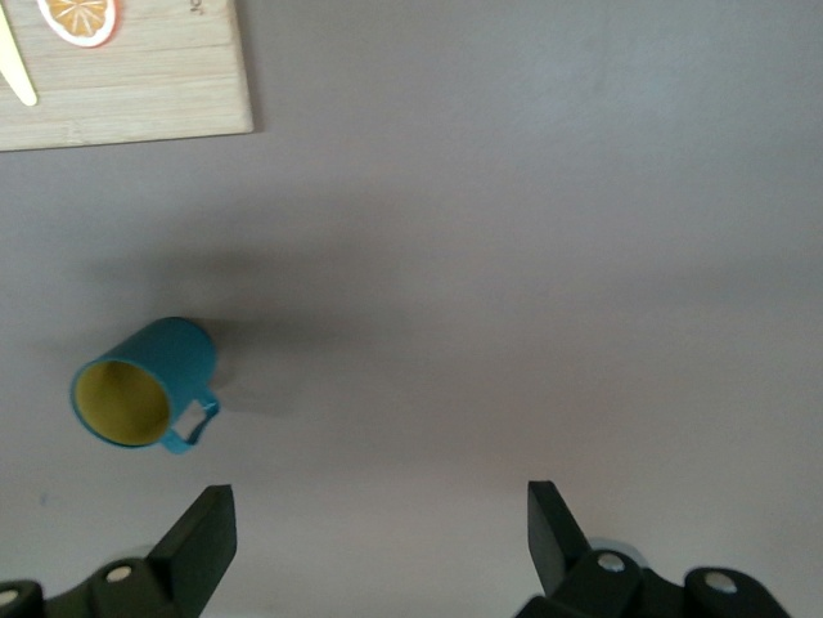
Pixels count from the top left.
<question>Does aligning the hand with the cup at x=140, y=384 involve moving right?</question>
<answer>No</answer>
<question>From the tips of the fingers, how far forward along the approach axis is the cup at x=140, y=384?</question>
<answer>Around 297 mm forward.</answer>
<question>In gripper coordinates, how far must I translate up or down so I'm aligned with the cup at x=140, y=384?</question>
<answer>Move 43 mm down.</answer>
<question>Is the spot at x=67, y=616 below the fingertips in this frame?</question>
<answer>Yes.</answer>
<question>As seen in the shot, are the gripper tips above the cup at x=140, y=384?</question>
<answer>No.</answer>
